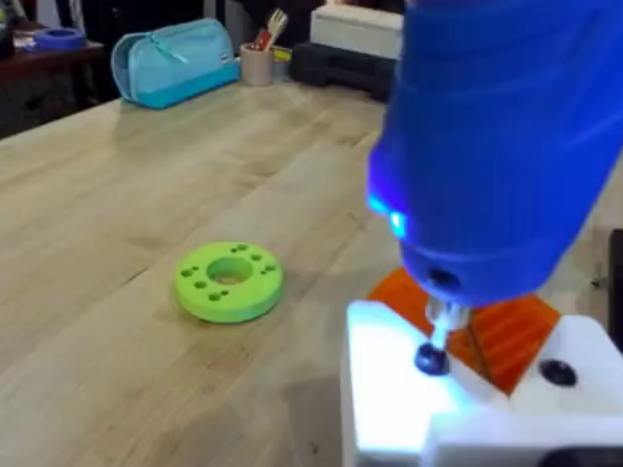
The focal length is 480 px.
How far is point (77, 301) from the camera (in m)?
0.391
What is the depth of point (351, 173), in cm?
61.0
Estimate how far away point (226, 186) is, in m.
0.558
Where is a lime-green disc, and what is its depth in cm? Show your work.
Location: (227, 279)
Edge pixels: (174, 282), (282, 282)
Apparent size = 282 - 174 = 108 px
Physical size ≈ 8.7 cm
Depth = focal length · physical size / apparent size = 480 · 8.7 / 108 = 38.7 cm
